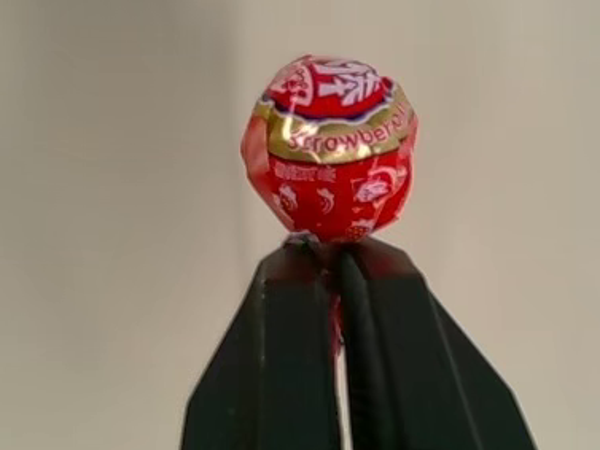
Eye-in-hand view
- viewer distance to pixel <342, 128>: 89 mm
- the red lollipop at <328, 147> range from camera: 88 mm
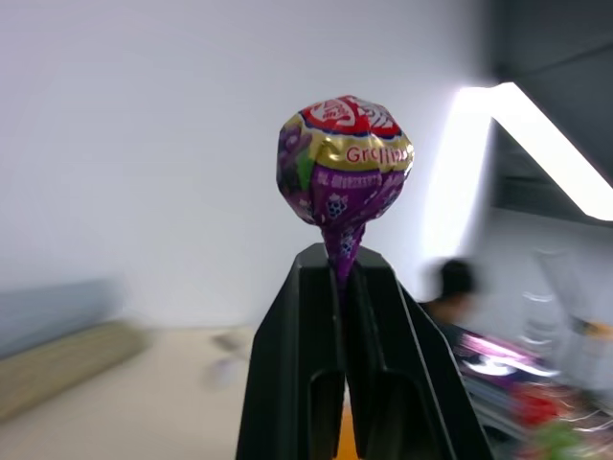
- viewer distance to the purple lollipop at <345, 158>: 70 mm
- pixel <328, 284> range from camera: 72 mm
